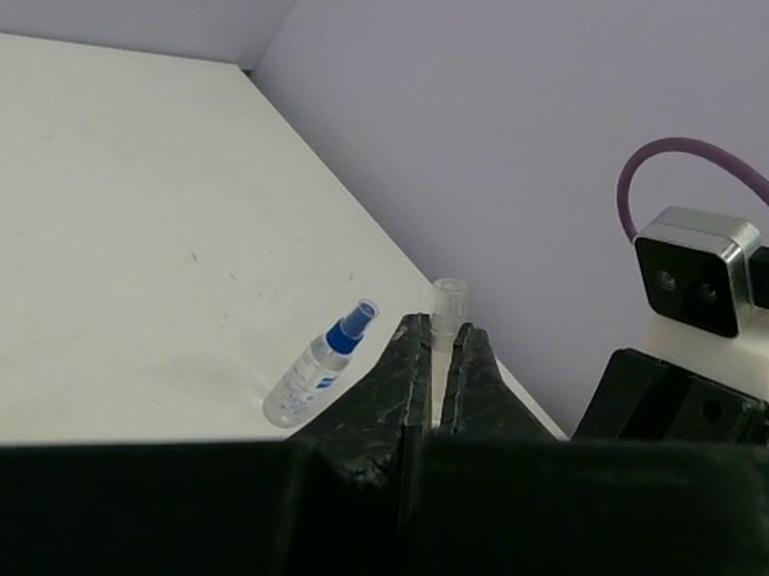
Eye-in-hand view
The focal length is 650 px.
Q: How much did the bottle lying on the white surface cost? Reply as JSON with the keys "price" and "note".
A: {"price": null, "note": "The price can't be told from the photo."}
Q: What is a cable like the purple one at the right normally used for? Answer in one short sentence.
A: It is normally used to carry power or data to a device.
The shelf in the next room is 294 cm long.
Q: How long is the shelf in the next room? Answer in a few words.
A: 294 cm
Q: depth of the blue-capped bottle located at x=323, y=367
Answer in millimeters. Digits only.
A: 467
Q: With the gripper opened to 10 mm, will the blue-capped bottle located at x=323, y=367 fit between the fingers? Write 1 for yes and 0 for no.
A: 0
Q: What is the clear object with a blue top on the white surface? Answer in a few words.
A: A small plastic bottle
